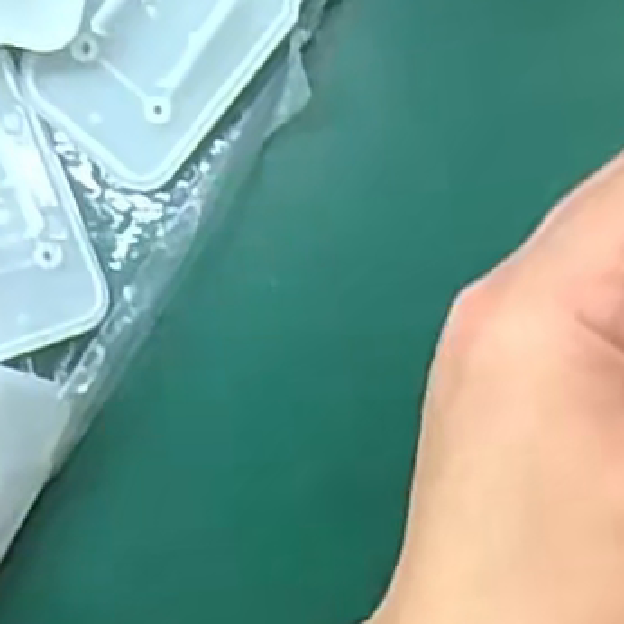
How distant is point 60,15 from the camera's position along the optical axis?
26.6cm

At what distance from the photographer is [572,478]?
0.186 m

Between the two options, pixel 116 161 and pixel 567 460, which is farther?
pixel 116 161

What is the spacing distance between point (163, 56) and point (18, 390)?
78 mm

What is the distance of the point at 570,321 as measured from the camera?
0.192m

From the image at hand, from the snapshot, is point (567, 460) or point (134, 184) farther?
point (134, 184)

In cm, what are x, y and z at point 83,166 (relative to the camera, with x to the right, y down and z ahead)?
(-5.1, -3.2, 28.0)

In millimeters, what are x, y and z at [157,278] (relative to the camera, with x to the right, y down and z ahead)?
(-34, -7, 272)

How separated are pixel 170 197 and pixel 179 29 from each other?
3.5cm

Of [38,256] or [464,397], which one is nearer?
[464,397]

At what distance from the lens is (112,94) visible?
10.74 inches

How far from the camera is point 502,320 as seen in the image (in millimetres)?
196

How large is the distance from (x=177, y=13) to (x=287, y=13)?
0.024 meters

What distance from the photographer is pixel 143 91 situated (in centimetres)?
26.9

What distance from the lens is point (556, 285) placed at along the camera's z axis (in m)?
0.195

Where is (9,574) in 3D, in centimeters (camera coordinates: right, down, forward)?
(-7.0, 6.1, 27.7)

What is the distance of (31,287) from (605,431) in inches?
5.28

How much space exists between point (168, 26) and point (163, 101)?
0.016 meters

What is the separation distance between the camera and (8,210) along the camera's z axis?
0.880 ft

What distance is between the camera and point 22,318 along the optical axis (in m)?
0.263

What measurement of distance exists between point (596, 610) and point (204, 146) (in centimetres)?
13.9
